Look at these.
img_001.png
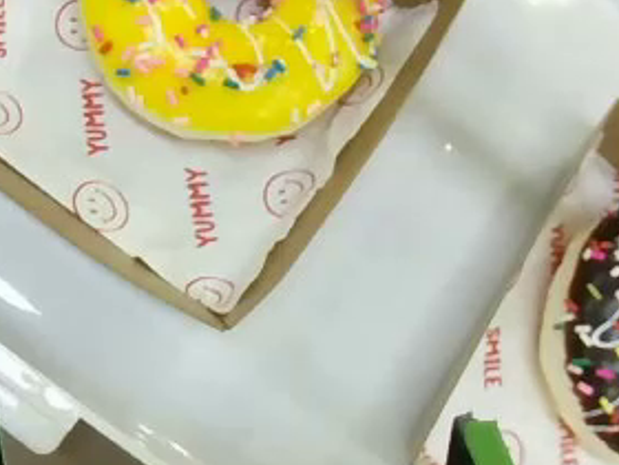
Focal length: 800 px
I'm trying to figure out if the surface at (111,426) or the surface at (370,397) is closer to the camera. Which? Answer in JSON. {"result": "surface at (111,426)"}
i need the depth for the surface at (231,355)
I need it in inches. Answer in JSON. {"result_in": 9.6}
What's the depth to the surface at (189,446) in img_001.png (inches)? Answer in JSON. {"result_in": 9.2}
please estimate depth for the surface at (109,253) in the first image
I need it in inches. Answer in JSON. {"result_in": 9.1}
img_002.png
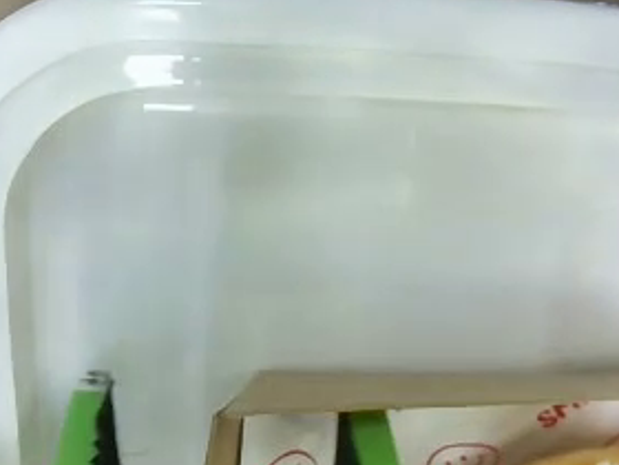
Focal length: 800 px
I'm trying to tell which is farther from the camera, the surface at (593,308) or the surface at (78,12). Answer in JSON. {"result": "surface at (593,308)"}
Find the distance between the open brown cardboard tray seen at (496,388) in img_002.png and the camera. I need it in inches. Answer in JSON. {"result_in": 6.3}
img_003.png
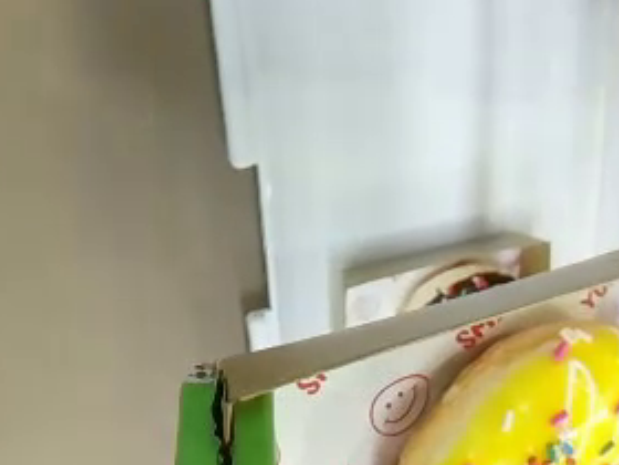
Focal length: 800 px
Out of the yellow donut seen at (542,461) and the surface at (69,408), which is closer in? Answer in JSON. {"result": "yellow donut seen at (542,461)"}
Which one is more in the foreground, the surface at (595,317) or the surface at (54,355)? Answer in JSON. {"result": "surface at (595,317)"}
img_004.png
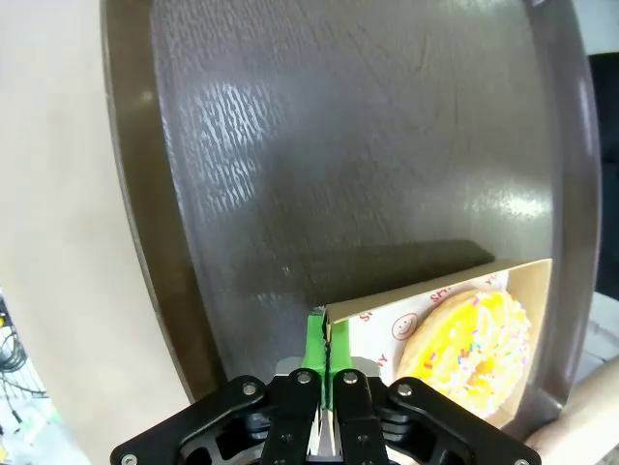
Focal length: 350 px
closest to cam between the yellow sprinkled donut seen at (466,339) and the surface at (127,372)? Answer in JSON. {"result": "yellow sprinkled donut seen at (466,339)"}
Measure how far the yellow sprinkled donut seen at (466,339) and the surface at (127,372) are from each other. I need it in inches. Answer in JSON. {"result_in": 16.6}
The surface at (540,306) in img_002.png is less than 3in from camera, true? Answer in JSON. {"result": false}
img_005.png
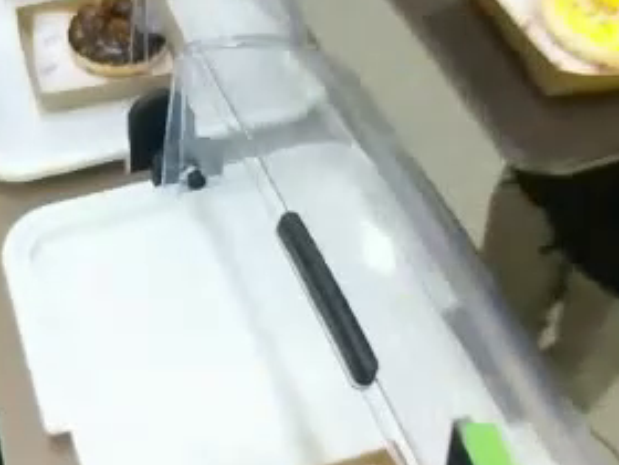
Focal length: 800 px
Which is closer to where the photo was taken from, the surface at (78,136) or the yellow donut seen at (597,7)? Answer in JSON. {"result": "yellow donut seen at (597,7)"}
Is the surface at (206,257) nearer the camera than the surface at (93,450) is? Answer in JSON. {"result": false}
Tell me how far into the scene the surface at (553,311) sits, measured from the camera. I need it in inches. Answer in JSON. {"result_in": 42.3}
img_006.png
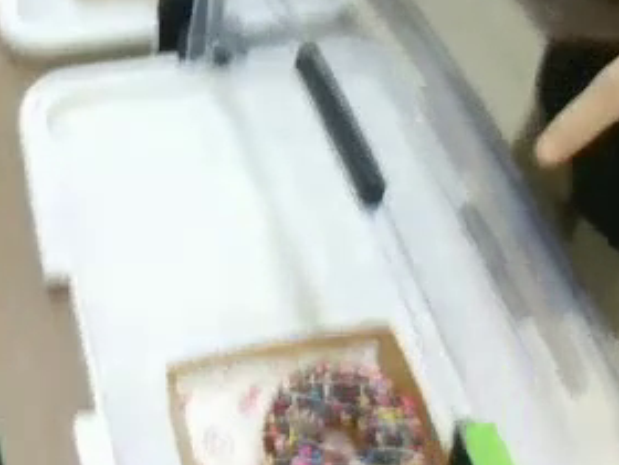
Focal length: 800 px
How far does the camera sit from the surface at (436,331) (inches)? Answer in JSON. {"result_in": 21.0}
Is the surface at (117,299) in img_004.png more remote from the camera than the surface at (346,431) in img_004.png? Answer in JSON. {"result": true}
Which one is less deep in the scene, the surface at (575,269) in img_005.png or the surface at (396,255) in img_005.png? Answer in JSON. {"result": "surface at (396,255) in img_005.png"}
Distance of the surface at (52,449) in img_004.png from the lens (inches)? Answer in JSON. {"result_in": 18.7}
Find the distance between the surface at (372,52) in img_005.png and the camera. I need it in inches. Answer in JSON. {"result_in": 85.1}
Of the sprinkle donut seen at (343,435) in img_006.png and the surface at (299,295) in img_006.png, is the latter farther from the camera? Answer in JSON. {"result": true}
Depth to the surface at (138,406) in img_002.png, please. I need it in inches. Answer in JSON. {"result_in": 6.3}
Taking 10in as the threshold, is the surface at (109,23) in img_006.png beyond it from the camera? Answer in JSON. {"result": true}
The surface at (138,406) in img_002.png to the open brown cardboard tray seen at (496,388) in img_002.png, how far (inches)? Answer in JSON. {"result_in": 2.9}
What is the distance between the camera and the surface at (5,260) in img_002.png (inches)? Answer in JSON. {"result_in": 5.3}
